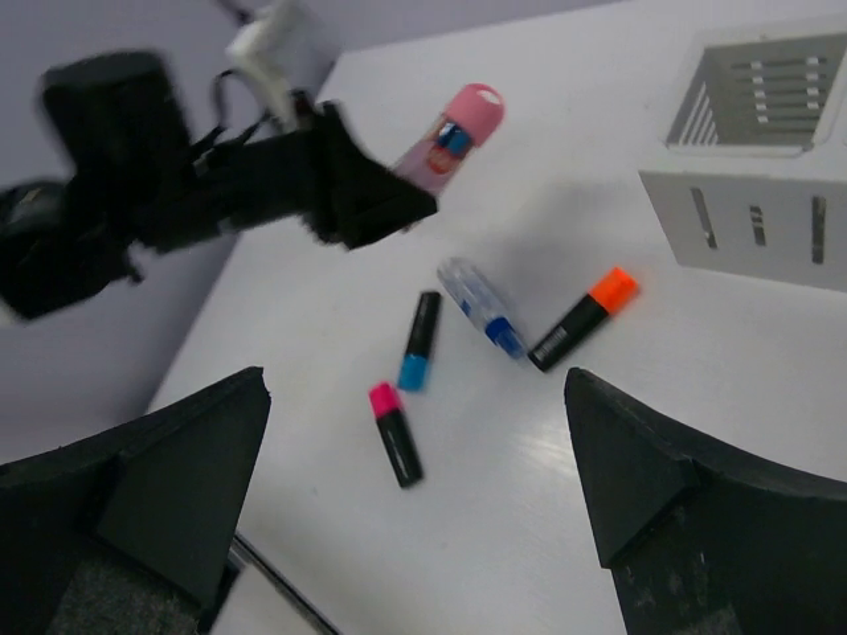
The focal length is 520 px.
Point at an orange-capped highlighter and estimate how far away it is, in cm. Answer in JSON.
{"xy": [616, 290], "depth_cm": 41.8}
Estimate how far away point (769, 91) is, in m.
0.33
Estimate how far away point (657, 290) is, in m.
0.41
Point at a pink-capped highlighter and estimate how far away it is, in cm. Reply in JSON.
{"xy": [392, 423], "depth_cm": 48.8}
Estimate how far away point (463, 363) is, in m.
0.49
